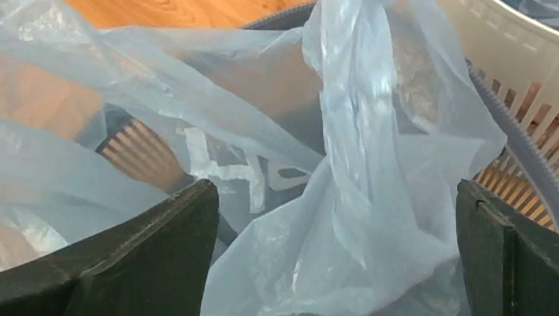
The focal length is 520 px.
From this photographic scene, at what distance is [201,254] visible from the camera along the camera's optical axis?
13.7 centimetres

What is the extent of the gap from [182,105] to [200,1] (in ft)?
1.704

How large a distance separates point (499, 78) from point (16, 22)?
0.298 meters

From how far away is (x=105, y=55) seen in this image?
0.221 m

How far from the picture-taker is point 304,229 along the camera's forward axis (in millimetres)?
226

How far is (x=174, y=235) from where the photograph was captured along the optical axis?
0.117 metres

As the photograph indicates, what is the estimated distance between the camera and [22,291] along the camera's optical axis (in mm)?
76

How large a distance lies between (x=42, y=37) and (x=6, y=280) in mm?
149

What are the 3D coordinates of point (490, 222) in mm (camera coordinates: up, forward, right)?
(-14, 106, 45)

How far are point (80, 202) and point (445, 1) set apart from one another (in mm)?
254

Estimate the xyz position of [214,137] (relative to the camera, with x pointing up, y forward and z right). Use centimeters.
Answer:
(1.1, 26.1, -3.0)

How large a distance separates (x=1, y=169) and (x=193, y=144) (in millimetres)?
80

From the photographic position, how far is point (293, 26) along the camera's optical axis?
0.325 metres

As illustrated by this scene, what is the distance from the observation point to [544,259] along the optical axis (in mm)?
82

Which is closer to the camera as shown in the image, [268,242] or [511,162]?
[268,242]

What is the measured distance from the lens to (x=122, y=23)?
0.731 metres

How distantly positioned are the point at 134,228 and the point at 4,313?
0.045 metres

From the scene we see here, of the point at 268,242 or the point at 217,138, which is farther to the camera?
the point at 217,138

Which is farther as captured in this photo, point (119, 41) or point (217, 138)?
point (217, 138)

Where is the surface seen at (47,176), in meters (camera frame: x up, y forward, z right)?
(-0.007, 0.243, -0.100)

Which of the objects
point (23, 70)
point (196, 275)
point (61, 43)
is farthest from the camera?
point (23, 70)

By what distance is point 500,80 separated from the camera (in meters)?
0.355

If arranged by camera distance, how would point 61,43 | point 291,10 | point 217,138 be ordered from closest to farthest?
point 61,43 < point 217,138 < point 291,10
